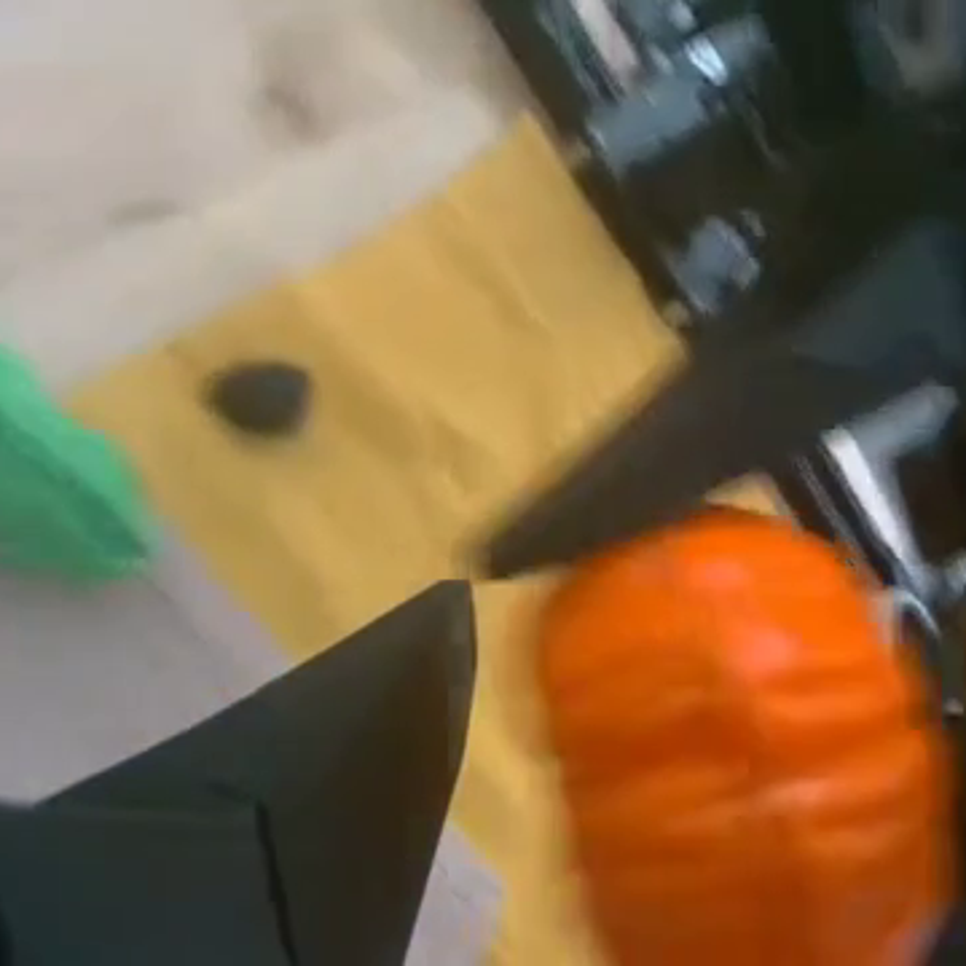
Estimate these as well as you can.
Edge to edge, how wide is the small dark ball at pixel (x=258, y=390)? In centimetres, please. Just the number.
2.8
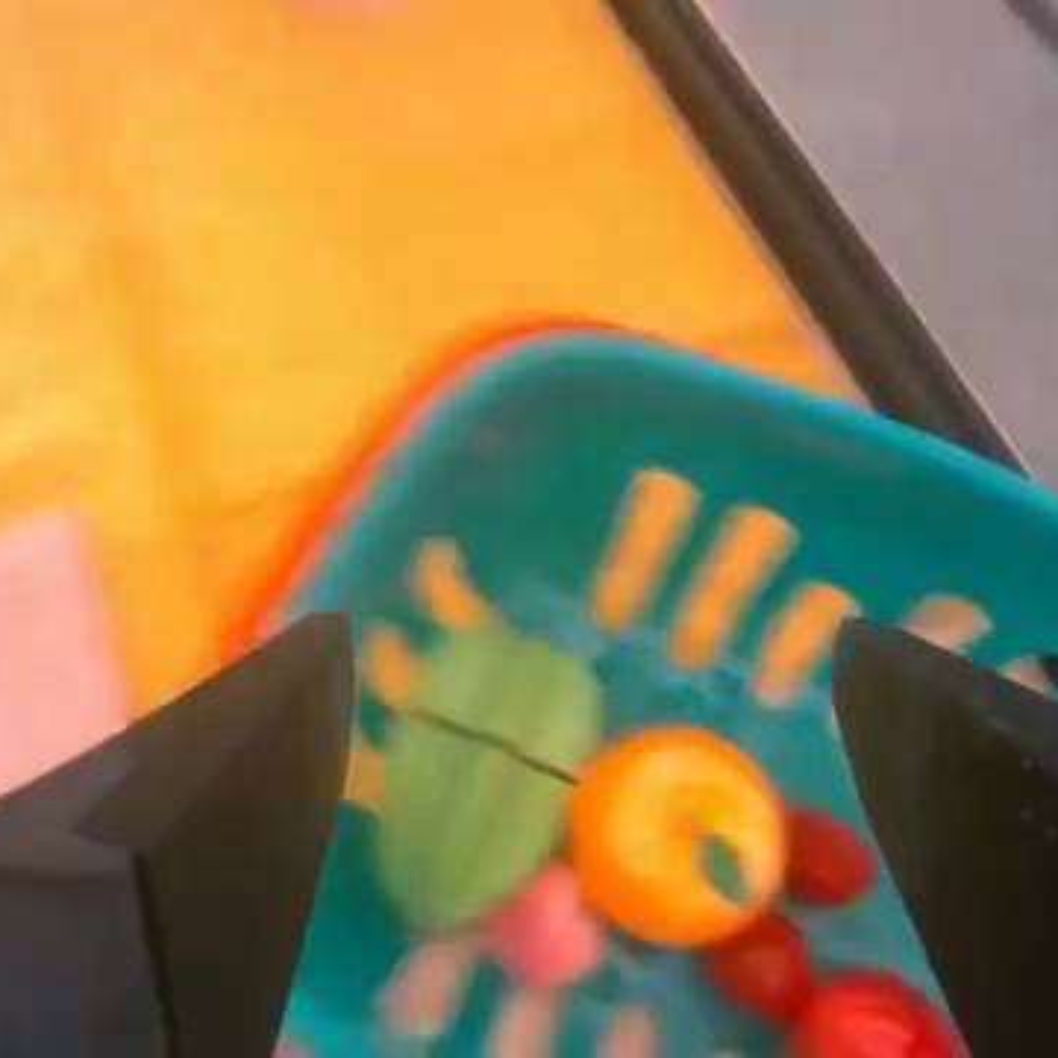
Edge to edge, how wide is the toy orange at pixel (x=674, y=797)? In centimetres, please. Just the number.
5.0
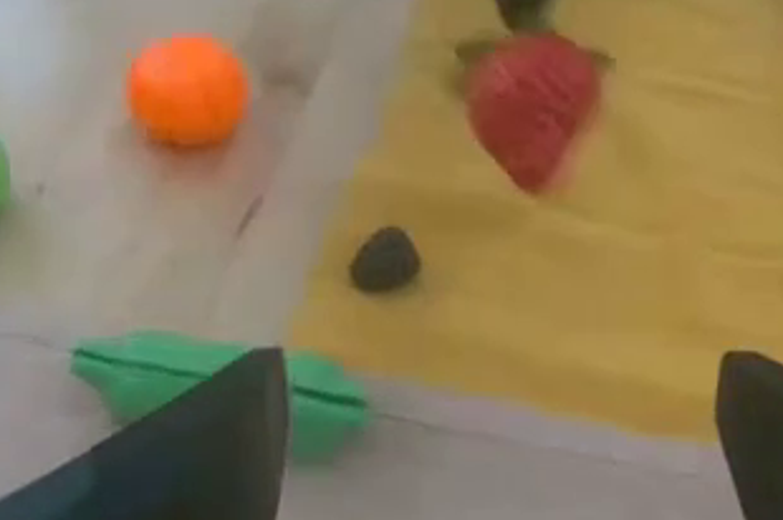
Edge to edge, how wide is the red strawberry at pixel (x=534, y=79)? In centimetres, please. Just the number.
2.8
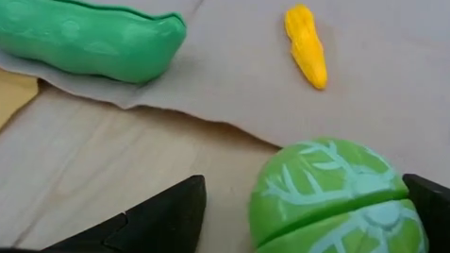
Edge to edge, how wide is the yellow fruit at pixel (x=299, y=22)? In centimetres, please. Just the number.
1.6
